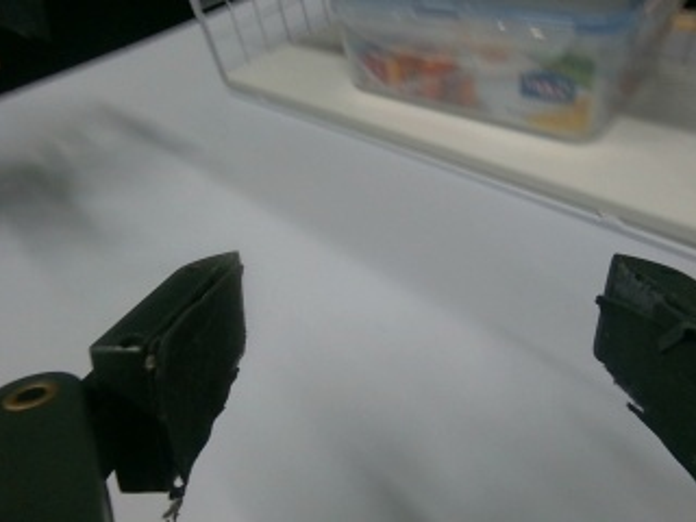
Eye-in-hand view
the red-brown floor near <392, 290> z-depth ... Red-brown floor not visible
